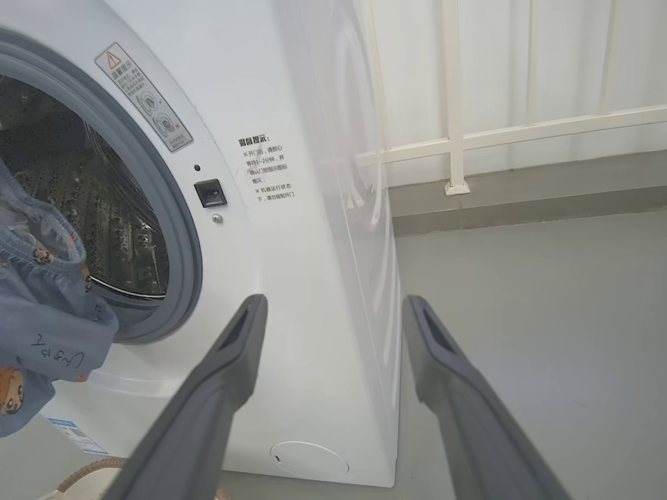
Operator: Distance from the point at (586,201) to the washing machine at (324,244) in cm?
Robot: 87.0 cm
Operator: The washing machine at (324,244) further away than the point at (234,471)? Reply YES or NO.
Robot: NO
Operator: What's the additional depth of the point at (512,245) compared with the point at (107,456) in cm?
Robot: 25.8 cm
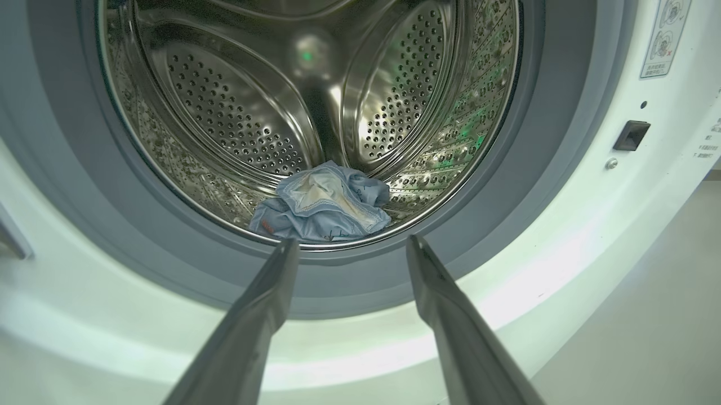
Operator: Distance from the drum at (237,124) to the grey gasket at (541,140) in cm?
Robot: 40.7 cm
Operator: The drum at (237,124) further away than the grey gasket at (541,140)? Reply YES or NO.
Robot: YES
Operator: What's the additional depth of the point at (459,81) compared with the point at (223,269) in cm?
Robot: 23.8 cm
